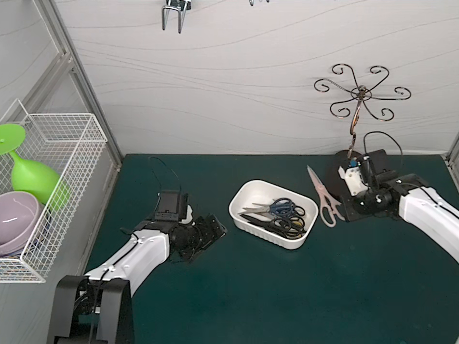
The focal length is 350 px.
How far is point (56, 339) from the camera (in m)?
0.457
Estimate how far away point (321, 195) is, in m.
0.951
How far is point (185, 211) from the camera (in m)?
0.787
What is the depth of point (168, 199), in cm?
74.9
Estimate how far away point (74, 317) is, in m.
0.459
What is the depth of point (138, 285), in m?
0.561
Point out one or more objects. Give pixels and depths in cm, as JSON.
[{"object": "green plastic goblet", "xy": [45, 184], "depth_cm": 64.1}, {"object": "white wire basket", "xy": [29, 185], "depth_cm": 64.7}]
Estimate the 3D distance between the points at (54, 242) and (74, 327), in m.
0.220
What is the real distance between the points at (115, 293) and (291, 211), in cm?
65.0
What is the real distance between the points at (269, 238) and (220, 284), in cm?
19.2
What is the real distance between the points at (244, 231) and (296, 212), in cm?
16.7
